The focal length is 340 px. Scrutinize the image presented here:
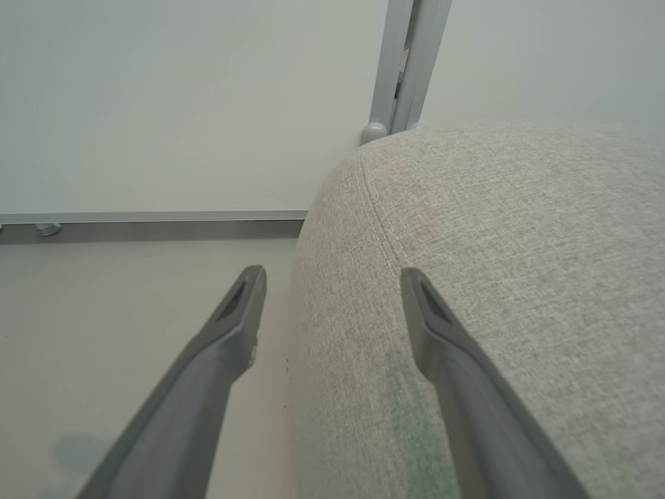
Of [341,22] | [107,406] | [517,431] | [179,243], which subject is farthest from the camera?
[179,243]

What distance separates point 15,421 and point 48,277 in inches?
9.86

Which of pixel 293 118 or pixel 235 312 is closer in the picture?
pixel 235 312

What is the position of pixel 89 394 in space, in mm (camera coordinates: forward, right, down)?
(387, -294, 174)

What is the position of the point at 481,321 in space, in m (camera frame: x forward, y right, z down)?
(0.120, 0.052, 0.025)

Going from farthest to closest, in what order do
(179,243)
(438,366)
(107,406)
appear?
(179,243)
(107,406)
(438,366)

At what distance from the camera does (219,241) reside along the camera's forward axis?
0.630 meters

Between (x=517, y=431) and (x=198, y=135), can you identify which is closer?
(x=517, y=431)

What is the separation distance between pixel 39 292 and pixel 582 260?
26.27 inches

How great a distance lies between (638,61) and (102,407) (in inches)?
33.78

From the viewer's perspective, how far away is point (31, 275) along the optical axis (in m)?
0.529

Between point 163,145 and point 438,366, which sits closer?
point 438,366

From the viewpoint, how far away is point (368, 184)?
0.211 meters

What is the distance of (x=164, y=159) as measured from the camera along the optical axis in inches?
20.37

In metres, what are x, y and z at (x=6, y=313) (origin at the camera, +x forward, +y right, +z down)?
(0.467, -0.477, 0.092)

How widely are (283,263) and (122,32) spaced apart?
0.379 meters

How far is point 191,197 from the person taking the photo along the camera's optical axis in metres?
0.561

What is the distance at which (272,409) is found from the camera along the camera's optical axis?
15.24 inches

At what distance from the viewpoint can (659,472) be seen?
0.258ft

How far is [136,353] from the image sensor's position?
0.436 meters

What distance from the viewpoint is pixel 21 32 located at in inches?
15.72

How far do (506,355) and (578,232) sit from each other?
0.071 metres

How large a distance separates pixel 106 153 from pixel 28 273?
9.62 inches
